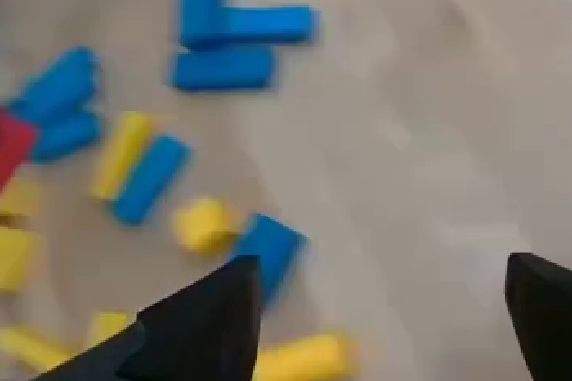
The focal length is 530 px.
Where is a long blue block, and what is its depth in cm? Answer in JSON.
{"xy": [231, 67], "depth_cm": 42.1}
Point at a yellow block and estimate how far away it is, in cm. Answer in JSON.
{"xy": [126, 144], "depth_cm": 43.0}
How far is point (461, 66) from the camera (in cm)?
37.5
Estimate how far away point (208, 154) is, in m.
0.421
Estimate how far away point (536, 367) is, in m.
0.092
